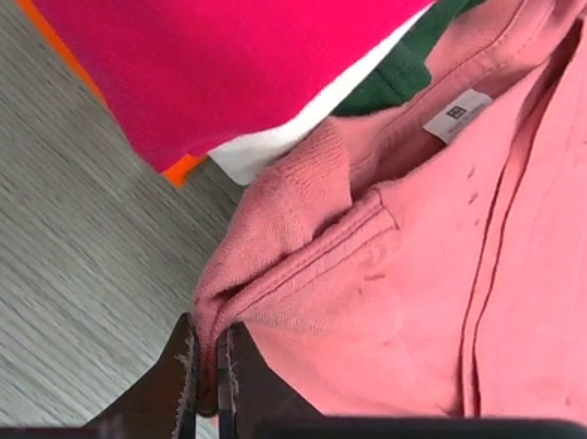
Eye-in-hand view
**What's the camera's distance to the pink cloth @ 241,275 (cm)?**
15.7 centimetres.

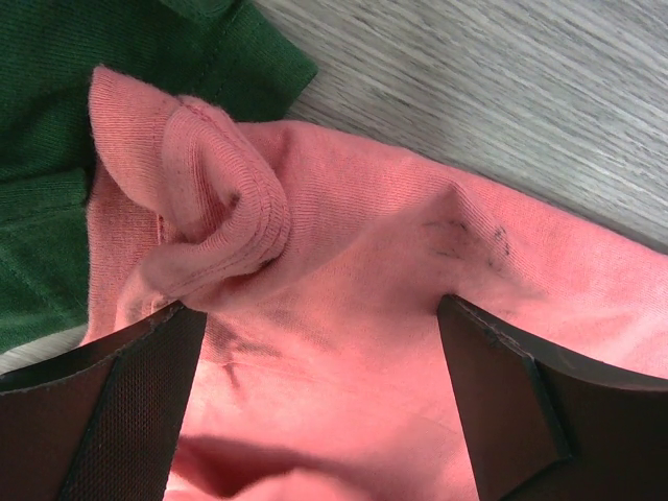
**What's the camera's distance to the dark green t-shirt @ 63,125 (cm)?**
8.8 centimetres.

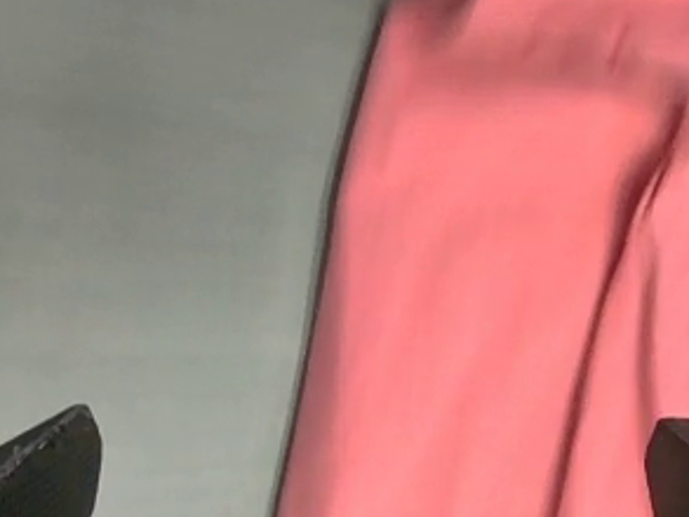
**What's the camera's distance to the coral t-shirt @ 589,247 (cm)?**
31.7 centimetres.

